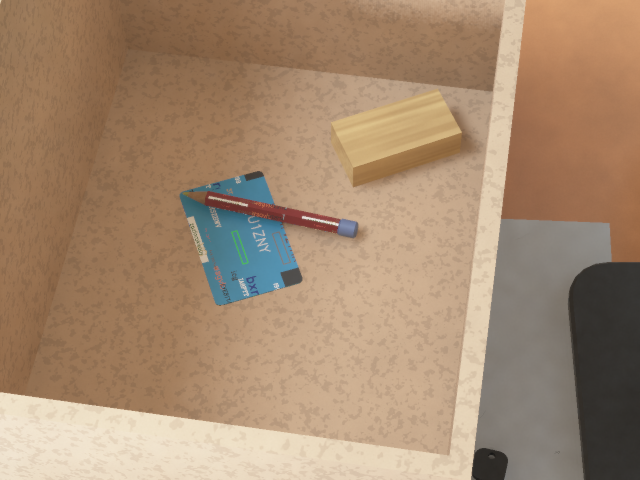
Q: is the card near [240, 243] further away than 2000mm from cam
1) No
2) Yes
A: 1
Q: What's the length of the vector from the card near [240, 243] to the block near [395, 137]?
1) 116mm
2) 269mm
3) 177mm
4) 409mm
A: 1
Q: Depth reading at the spot at pixel [607, 181]?
1) 935mm
2) 1837mm
3) 3611mm
A: 1
Q: Find out if the pencil near [276, 213] is farther than 2000mm from the camera
1) Yes
2) No
A: 2
Q: Estimate depth: the block near [395, 137].
1) 925mm
2) 2159mm
3) 1413mm
A: 1
Q: Can you tell how far the spot at pixel [66, 252] is from the camera?
1) 905mm
2) 244mm
3) 378mm
4) 585mm
A: 1
Q: How much distance lies between the pencil near [276, 213] and the spot at pixel [66, 252], point to point?
1) 50mm
2) 128mm
3) 80mm
A: 2
